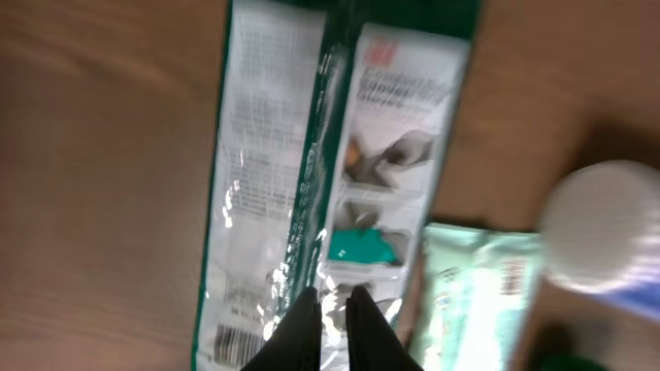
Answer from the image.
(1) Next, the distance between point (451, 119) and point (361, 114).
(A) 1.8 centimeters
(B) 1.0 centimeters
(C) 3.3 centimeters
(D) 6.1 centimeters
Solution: (D) 6.1 centimeters
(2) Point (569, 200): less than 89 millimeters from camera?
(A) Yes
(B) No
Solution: (B) No
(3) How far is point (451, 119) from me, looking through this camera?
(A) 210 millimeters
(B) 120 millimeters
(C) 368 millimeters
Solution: (A) 210 millimeters
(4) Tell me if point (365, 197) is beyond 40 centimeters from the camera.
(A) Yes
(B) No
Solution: (B) No
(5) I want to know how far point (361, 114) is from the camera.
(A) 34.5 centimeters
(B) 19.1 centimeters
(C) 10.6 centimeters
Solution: (B) 19.1 centimeters
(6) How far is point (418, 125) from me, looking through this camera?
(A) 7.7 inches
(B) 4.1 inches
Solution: (A) 7.7 inches
